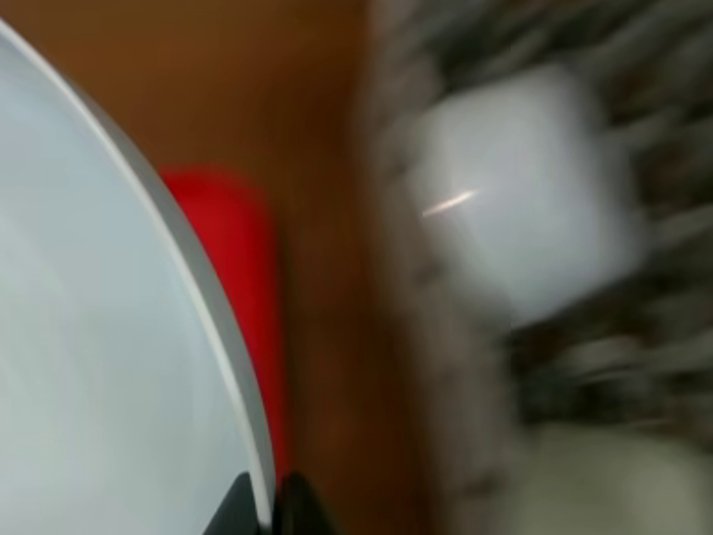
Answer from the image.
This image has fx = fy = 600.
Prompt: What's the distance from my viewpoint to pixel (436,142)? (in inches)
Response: I'd estimate 11 in.

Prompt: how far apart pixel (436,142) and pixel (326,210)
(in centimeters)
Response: Approximately 13 cm.

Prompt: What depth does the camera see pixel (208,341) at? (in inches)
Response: Roughly 4 in.

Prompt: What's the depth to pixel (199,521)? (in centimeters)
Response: Around 11 cm.

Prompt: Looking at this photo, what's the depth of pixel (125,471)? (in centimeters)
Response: I'd say 12 cm.

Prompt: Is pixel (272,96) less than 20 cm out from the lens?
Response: No

